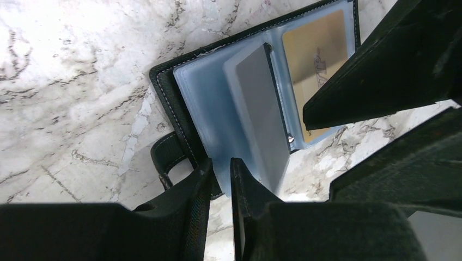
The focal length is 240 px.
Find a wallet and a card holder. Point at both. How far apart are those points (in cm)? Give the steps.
Wallet: pixel (235, 89), depth ≈ 13.4 cm
Card holder: pixel (263, 35), depth ≈ 14.8 cm
Offset across the image ≈ 4.1 cm
Depth offset = 14.8 − 13.4 = 1.4 cm
Distance = √(offset across the image² + depth offset²) = √(4.1² + 1.4²) = 4.3 cm
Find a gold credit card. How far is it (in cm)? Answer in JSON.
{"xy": [315, 42], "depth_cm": 16.1}
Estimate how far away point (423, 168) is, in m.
0.073
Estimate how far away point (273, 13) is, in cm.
15.5
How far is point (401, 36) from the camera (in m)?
0.102
